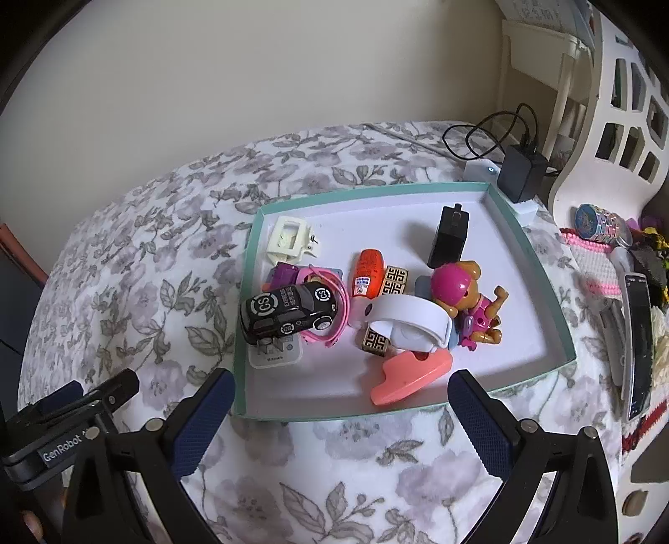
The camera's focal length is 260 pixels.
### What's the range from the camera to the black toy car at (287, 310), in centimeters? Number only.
17.1

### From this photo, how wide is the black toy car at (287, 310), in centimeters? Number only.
3.4

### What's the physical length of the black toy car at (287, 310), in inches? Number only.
2.8

